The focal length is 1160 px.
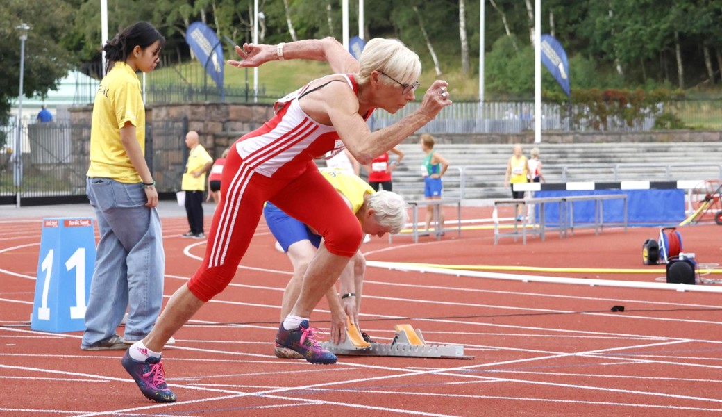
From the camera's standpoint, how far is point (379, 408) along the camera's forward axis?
5.10 m

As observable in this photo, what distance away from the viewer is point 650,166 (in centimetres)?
3309

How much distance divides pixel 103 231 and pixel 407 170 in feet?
90.6

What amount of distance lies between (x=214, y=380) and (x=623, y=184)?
16.4m

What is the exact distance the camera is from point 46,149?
32.5 meters

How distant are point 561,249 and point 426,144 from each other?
4133 millimetres

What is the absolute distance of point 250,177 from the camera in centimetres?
544

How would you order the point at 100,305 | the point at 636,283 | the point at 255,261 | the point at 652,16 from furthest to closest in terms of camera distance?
the point at 652,16, the point at 255,261, the point at 636,283, the point at 100,305

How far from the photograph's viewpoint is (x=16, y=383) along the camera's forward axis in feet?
19.4

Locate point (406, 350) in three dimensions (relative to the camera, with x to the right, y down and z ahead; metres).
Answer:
(0.27, 0.85, 6.94)

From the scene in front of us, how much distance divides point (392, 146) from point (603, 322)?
442 centimetres

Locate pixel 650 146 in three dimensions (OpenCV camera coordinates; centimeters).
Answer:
(985, -211, 3950)

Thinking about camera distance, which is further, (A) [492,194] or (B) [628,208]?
(A) [492,194]

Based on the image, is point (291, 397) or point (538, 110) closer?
point (291, 397)

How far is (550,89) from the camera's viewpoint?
6650 cm

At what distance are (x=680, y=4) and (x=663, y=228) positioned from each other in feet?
182

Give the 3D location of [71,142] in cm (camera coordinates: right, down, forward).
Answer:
(-815, -187, 3278)

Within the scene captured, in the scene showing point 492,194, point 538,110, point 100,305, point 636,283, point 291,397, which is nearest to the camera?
point 291,397

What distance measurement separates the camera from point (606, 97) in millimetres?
44375

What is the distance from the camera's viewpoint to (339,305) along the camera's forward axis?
22.7 feet

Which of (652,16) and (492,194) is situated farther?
(652,16)

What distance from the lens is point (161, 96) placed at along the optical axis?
108 ft

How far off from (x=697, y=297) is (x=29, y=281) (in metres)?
6.87
